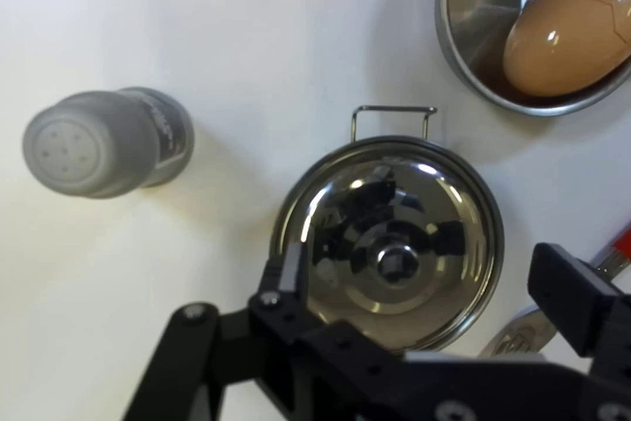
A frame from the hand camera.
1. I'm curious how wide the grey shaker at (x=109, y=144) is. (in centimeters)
approx. 3.6 cm
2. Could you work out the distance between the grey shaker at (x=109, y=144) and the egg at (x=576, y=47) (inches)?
approx. 6.8 in
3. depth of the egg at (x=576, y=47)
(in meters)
approx. 0.165 m
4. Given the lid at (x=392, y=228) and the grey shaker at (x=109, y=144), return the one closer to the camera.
the grey shaker
